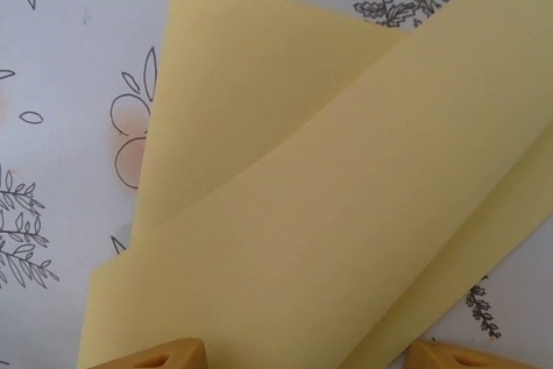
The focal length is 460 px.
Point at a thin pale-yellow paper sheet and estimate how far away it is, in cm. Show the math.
Location: (302, 239)
Opposite edges: (173, 4), (456, 299)
Span in pixels = √((456 − 173)² + (299 − 4)²) = 409 px
Real span ≈ 7.6 cm
Depth = focal length × real span ÷ span in pixels = 460 × 7.6 ÷ 409 = 8.5 cm
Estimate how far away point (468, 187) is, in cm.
7.7
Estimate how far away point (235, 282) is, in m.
0.090
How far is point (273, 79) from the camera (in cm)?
8.3
